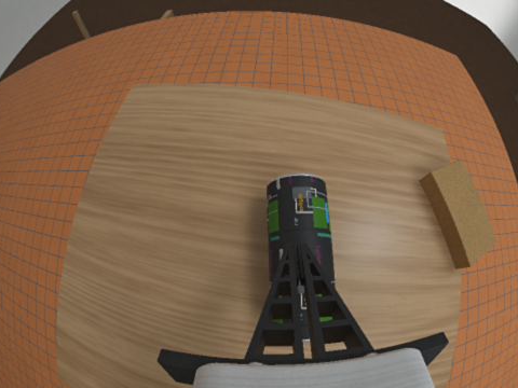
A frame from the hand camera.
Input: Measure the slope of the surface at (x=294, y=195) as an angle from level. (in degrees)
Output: 14
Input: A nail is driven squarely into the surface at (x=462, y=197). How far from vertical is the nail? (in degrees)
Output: 0
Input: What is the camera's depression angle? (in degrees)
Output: 70
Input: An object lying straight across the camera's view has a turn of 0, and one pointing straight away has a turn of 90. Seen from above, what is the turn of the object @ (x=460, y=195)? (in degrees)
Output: 72
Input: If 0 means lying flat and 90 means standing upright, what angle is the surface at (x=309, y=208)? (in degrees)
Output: 10
